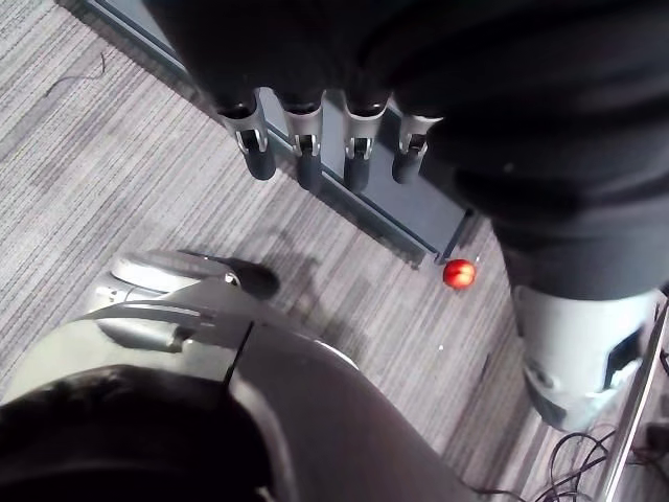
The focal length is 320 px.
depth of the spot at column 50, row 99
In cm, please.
49.2
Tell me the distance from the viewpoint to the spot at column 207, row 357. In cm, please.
12.9
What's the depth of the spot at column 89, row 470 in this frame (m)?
0.091
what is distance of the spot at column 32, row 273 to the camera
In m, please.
0.475
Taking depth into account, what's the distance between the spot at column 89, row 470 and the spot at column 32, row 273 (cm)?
55.2
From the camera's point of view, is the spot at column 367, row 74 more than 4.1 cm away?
yes
